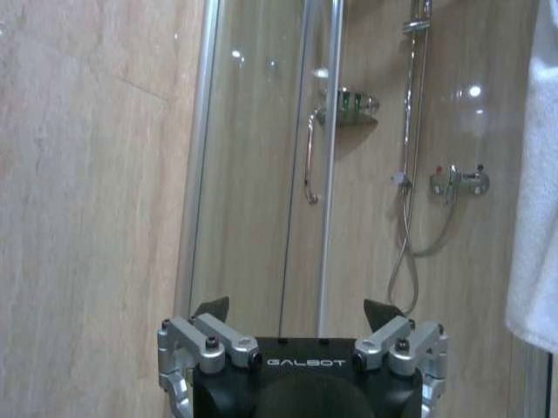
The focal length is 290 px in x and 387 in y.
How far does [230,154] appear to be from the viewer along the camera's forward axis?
79.1cm

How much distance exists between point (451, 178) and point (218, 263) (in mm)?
960

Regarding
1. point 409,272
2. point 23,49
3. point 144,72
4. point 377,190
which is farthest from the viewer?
point 377,190

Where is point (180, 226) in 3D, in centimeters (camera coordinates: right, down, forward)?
(-30.7, 3.2, 84.3)

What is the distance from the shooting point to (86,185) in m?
0.662

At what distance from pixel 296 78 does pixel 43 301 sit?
0.668 meters

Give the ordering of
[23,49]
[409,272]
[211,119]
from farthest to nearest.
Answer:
[409,272] > [211,119] > [23,49]

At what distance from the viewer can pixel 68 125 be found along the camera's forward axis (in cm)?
63.0

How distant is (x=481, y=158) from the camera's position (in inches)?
43.51

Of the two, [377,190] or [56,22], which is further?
[377,190]

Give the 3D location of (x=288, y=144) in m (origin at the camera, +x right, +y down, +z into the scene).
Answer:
(0.010, -0.118, 0.655)

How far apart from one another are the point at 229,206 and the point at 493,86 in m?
1.076

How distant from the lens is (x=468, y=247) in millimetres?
1102

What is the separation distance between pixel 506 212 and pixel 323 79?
860mm

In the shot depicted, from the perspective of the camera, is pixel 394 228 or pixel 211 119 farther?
pixel 394 228

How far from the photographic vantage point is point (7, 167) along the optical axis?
1.847 ft

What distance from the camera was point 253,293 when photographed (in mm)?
676

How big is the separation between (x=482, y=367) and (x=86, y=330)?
4.162 ft

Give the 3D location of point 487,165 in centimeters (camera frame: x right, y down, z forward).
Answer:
(78.5, -13.6, 109.0)

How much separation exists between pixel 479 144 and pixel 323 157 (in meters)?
0.851

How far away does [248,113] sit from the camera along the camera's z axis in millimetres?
759

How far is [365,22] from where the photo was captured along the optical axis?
1.473 meters

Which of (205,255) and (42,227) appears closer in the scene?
(42,227)
